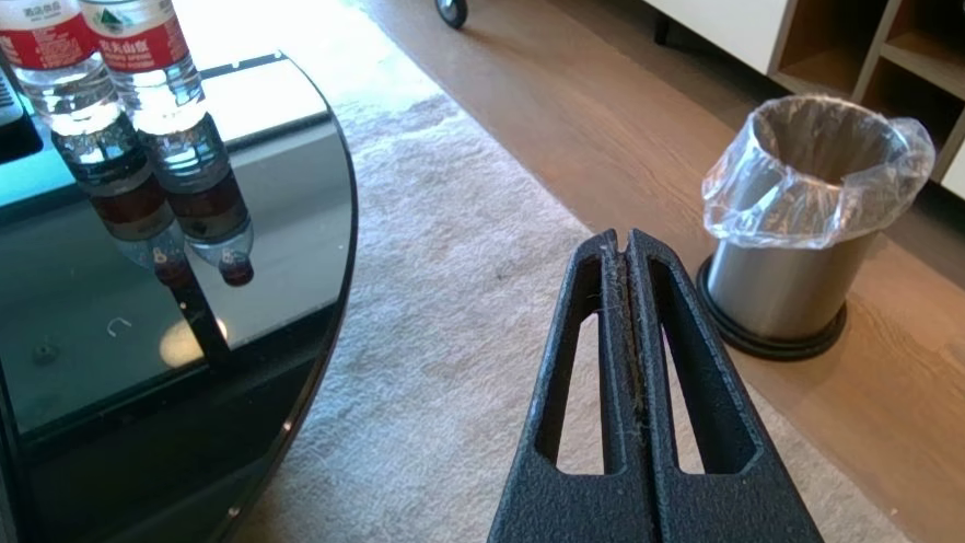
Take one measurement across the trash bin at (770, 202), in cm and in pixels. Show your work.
Actual span: about 22.4 cm
Edges: (712, 170), (864, 256)
Apparent span = sqrt((864 - 712)^2 + (256 - 170)^2) = 175 px
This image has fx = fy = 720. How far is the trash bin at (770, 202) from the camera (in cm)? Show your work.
Depth = focal length * actual span / apparent span = 720 * 22.4 / 175 = 92.2 cm
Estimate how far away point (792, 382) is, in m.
1.018
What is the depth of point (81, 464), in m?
0.391
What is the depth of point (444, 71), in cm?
155.2
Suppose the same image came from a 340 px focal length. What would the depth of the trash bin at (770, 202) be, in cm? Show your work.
Depth = focal length * actual span / apparent span = 340 * 22.4 / 175 = 43.5 cm
